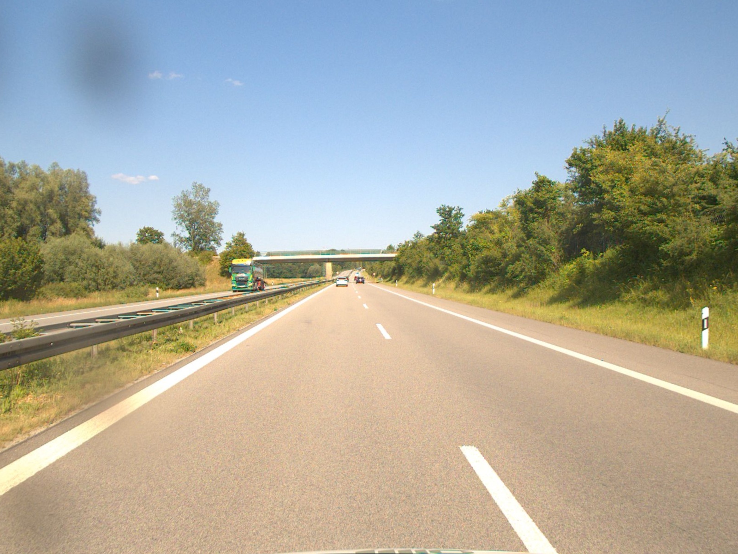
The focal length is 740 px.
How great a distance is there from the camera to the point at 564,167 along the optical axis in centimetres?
4362

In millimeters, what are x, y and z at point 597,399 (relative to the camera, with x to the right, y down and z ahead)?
(2904, 1480, 9445)

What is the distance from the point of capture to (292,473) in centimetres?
579

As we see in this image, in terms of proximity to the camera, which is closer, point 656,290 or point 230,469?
point 230,469

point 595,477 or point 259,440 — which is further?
point 259,440

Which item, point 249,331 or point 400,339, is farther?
point 249,331

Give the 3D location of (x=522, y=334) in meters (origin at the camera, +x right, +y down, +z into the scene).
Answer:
(4.17, 1.47, 20.23)

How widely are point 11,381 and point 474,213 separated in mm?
71562

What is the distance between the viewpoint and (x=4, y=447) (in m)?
6.62

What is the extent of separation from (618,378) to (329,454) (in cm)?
652

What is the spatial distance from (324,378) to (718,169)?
24618mm

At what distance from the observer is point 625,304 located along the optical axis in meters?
28.8

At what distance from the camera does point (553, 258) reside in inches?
1740

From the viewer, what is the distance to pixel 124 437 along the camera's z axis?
22.8 ft

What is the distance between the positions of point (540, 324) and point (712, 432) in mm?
17721

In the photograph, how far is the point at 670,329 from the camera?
22.1 m

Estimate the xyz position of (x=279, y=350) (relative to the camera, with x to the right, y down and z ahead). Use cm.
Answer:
(-183, 144, 1523)

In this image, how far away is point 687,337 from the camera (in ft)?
59.4

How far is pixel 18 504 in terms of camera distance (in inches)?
195

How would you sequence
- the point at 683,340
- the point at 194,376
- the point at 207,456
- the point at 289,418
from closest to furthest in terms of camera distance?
1. the point at 207,456
2. the point at 289,418
3. the point at 194,376
4. the point at 683,340

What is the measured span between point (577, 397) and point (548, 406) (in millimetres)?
829

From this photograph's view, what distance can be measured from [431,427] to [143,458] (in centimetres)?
287

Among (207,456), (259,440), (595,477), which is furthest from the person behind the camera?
(259,440)
